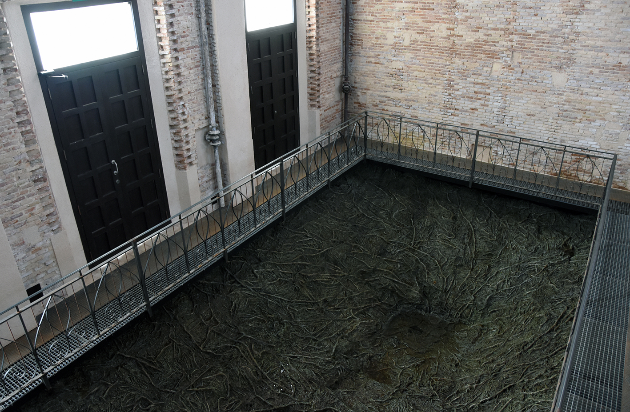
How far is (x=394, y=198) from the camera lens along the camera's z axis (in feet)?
28.3

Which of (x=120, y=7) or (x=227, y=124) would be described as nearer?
(x=120, y=7)

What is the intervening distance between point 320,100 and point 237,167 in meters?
2.73

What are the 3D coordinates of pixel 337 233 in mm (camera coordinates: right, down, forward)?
(341, 416, 7707)

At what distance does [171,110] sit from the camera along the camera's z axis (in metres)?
7.27

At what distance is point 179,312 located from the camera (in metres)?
6.05

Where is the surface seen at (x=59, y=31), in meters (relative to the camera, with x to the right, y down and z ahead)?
(-2.94, -2.01, 5.80)

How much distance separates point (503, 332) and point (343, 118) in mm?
6402

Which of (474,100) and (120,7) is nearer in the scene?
(120,7)

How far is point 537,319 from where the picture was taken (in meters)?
6.15

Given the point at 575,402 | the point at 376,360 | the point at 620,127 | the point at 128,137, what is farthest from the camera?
the point at 620,127

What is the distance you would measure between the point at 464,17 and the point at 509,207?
357 cm

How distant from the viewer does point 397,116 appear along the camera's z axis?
10312mm

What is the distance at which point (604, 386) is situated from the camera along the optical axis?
488 cm

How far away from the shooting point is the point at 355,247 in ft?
24.6

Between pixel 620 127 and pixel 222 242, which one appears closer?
pixel 222 242

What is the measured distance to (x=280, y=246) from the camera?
7.29 meters

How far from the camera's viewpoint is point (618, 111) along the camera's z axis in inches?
324

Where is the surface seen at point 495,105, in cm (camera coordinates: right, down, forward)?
(333, -186, 929)

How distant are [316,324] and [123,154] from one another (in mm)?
3464

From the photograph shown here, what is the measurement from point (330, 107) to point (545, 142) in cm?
428

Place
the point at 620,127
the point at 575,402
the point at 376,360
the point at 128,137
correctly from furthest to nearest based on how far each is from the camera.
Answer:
the point at 620,127 → the point at 128,137 → the point at 376,360 → the point at 575,402

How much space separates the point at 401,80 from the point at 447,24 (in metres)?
1.39
